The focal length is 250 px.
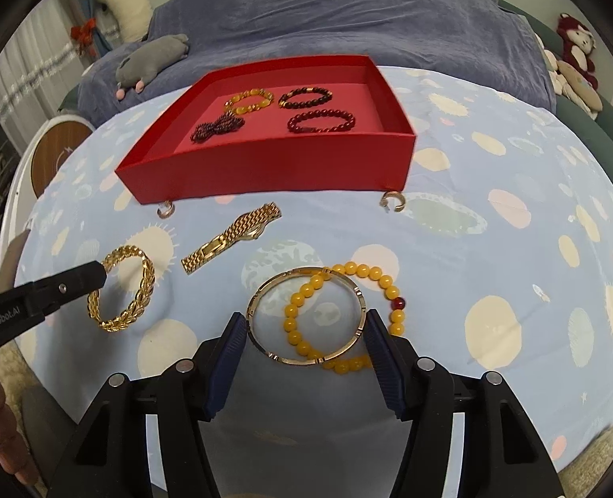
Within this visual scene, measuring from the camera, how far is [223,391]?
7.7 cm

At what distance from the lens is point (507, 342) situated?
10.4 cm

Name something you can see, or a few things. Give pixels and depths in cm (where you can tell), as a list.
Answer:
- red tray [264, 172]: 16.8 cm
- grey plush toy [153, 60]
- yellow bead bracelet [367, 273]
- thin gold bangle [276, 295]
- gold watch [232, 237]: 16.4 cm

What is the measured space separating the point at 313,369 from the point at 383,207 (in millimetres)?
116

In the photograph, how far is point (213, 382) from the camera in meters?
0.070

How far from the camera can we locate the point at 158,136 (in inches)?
8.44

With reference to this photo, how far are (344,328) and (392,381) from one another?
0.053 metres

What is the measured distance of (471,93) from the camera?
0.965 ft

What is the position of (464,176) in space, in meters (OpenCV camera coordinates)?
(0.140, -0.066, 0.180)

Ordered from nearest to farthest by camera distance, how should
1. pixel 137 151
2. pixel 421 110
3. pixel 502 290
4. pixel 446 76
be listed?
pixel 502 290
pixel 137 151
pixel 421 110
pixel 446 76

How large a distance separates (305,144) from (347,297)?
9.6 centimetres

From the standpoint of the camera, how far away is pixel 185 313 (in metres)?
0.140

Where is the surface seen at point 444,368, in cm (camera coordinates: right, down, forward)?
(4.8, 4.1, 6.9)

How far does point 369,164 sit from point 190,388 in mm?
158

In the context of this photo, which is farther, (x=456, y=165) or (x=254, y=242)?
(x=456, y=165)

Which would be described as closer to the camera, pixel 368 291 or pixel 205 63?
pixel 368 291

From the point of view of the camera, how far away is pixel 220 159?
0.157 meters

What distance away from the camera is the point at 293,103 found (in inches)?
10.42
